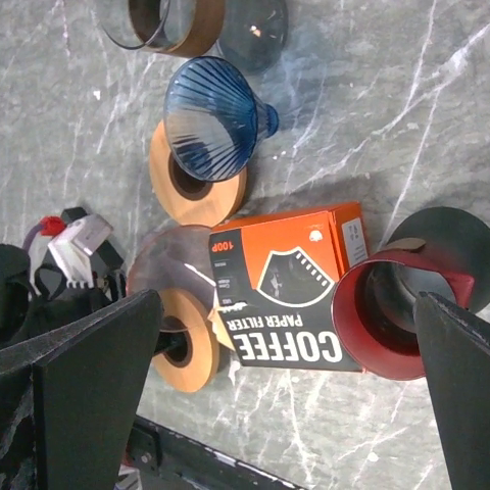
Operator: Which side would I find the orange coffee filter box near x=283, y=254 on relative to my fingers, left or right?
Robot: left
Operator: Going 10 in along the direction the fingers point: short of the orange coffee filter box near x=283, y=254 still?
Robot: no
